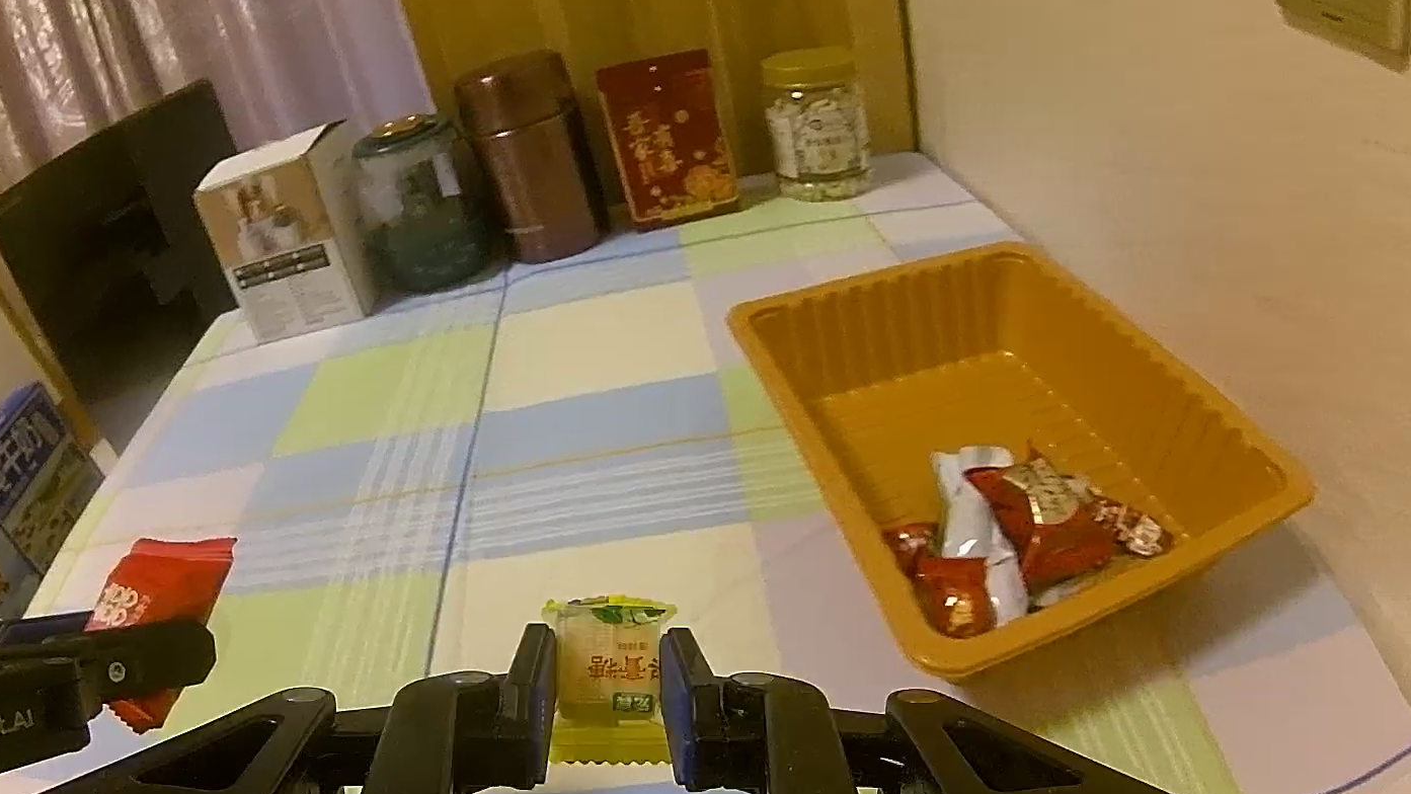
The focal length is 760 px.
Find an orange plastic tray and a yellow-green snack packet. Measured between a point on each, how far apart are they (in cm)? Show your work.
Orange plastic tray: at (820, 362), depth ≈ 44.3 cm
Yellow-green snack packet: at (609, 663), depth ≈ 13.6 cm
Difference in the image plane ≈ 16.5 cm
Depth difference = 44.3 - 13.6 = 30.7 cm
Total distance = sqrt(difference in the image plane^2 + depth difference^2) = sqrt(16.5^2 + 30.7^2) = 34.9 cm
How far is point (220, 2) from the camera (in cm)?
129.3
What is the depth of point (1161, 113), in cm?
32.1
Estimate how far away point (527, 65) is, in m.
0.617
